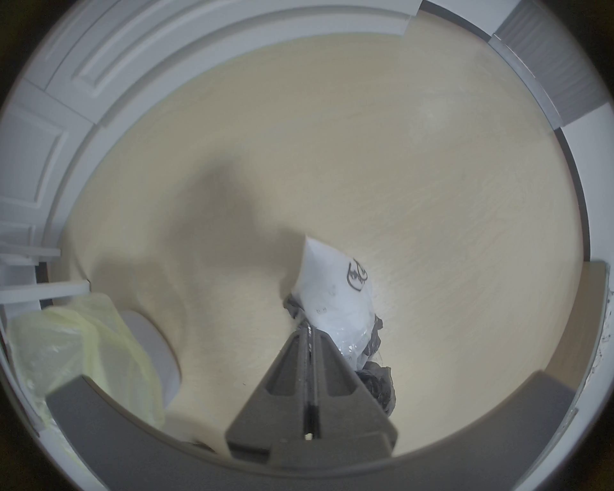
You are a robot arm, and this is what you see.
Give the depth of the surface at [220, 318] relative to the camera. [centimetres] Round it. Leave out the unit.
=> 20
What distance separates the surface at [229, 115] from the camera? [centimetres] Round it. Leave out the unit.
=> 21
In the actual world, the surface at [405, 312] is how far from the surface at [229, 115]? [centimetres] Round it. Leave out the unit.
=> 39
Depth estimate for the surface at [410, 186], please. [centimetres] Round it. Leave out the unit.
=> 20
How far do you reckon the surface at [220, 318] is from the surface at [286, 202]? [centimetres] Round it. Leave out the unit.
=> 18
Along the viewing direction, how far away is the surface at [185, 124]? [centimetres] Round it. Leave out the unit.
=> 21
